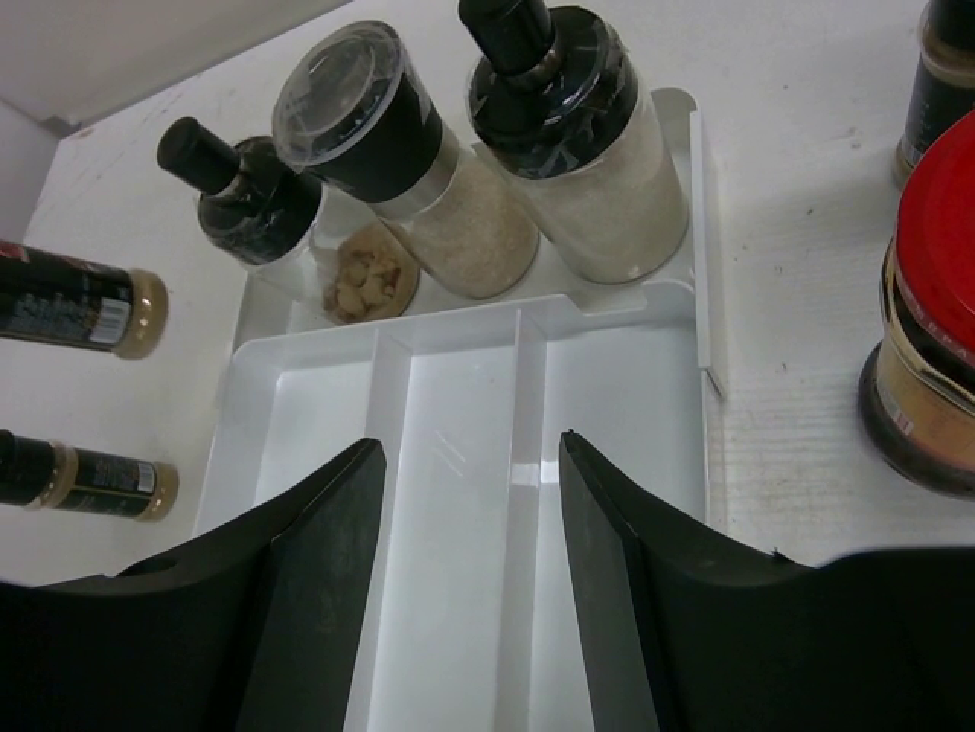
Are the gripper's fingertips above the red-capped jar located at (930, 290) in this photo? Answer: No
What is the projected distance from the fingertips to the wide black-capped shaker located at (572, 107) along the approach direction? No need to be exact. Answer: About 11 centimeters
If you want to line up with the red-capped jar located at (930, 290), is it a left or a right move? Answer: Right
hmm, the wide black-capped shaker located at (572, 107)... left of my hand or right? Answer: Right
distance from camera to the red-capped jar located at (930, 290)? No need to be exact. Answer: About 11 centimeters
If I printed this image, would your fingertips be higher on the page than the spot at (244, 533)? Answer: Yes
